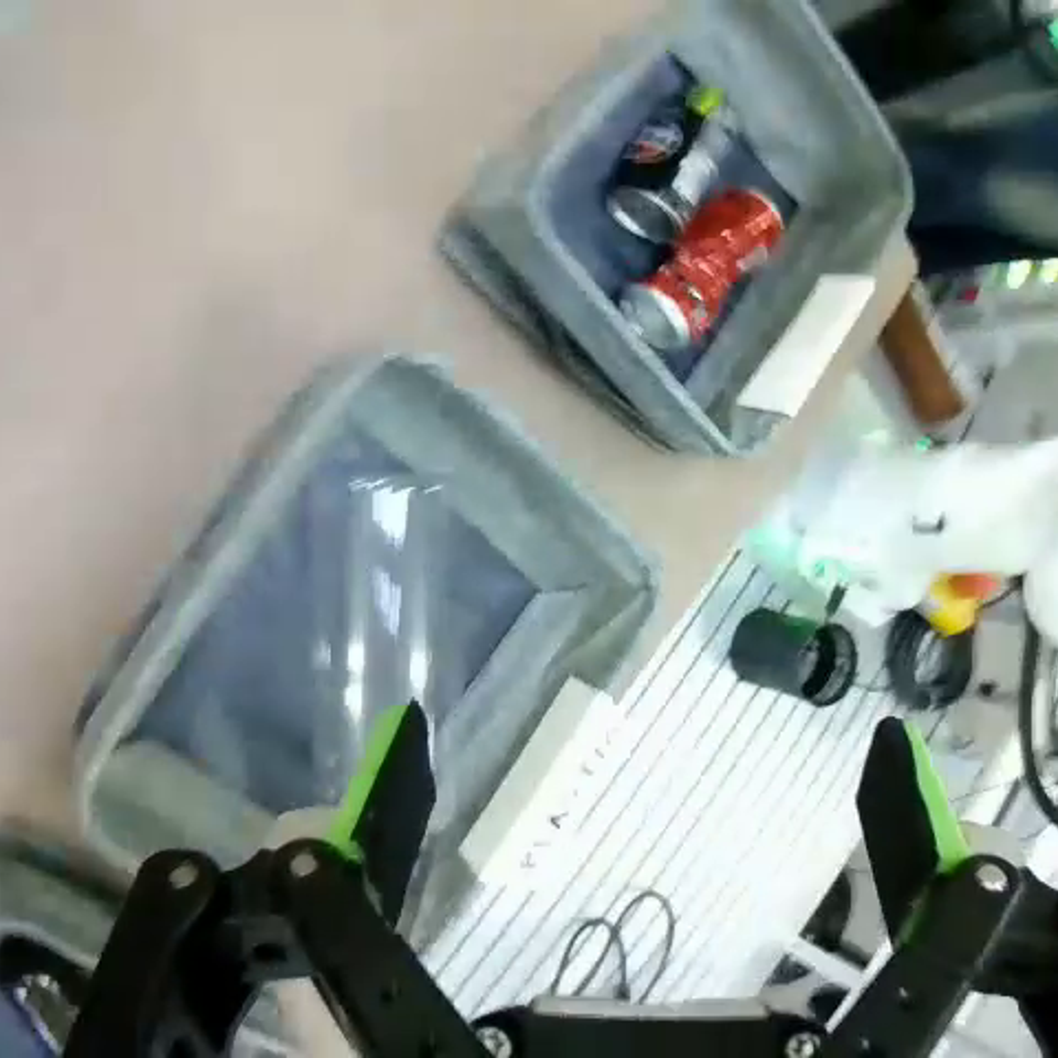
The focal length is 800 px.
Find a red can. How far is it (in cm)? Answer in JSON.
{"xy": [710, 243], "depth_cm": 50.3}
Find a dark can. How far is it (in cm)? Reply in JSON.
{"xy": [662, 166], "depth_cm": 48.0}
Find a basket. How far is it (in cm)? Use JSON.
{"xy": [530, 221], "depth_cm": 37.5}
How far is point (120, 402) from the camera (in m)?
0.38
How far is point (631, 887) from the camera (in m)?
0.75
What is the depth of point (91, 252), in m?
0.36
